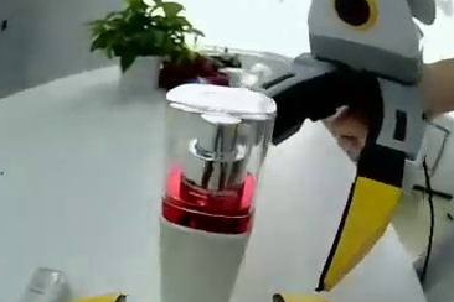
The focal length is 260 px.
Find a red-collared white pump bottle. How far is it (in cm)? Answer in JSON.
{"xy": [220, 126], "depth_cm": 8.2}
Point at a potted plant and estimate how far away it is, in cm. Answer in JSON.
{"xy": [148, 34], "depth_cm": 66.8}
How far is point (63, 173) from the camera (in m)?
0.352
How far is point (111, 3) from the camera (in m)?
1.813
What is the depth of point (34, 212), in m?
0.272
